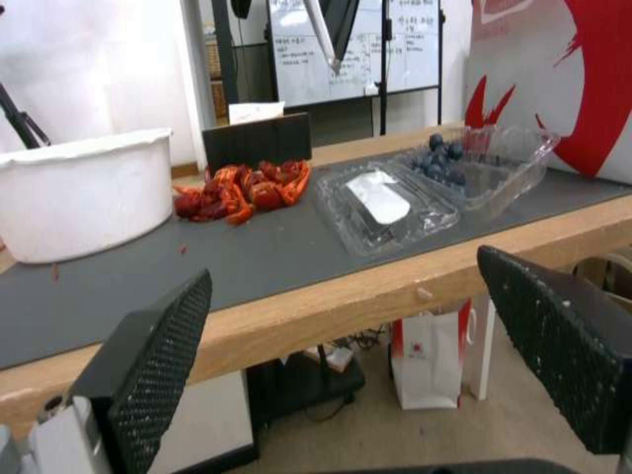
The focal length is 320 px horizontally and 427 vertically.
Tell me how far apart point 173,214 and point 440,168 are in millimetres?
372

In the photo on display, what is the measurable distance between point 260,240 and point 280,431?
991 millimetres

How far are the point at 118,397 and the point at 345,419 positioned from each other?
122.6 cm

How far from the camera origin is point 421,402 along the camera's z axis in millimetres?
1172

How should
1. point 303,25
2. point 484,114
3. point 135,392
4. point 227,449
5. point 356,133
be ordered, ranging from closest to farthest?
point 135,392, point 484,114, point 227,449, point 303,25, point 356,133

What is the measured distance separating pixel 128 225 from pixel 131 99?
0.45 meters

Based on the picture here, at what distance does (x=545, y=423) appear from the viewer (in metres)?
1.08

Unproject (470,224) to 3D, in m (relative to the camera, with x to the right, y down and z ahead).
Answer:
(0.150, -0.010, 0.309)

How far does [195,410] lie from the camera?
1003mm

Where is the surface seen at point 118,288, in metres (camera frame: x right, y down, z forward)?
(-0.178, 0.033, 0.284)

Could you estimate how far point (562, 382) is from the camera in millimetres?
80

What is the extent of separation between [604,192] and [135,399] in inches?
17.30

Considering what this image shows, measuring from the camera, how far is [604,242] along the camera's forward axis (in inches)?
11.12

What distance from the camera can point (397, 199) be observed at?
0.31 metres

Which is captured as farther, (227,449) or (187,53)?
(227,449)

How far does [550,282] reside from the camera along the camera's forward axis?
8.7 centimetres

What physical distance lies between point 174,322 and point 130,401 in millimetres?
23

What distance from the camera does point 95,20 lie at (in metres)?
0.69

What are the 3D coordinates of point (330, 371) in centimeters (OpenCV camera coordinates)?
(5.7, 39.9, 128.1)

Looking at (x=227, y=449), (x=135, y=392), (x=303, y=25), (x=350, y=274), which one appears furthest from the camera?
(x=303, y=25)

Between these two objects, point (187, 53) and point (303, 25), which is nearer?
point (187, 53)

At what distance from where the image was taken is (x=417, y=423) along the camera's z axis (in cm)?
113.4

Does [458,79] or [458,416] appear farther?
[458,79]
